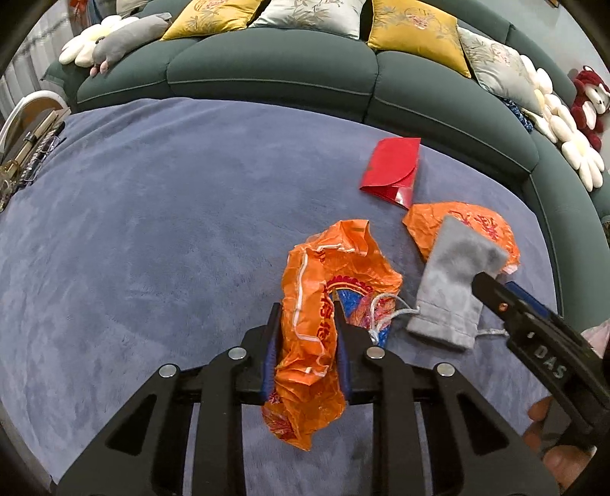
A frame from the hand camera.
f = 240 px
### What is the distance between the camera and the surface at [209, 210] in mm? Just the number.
186

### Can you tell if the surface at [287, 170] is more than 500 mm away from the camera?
no

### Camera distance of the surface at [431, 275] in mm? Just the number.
154

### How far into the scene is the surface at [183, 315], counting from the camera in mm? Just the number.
147

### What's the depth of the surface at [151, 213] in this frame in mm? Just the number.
180

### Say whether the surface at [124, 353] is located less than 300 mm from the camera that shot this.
yes

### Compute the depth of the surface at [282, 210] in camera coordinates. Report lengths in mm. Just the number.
192

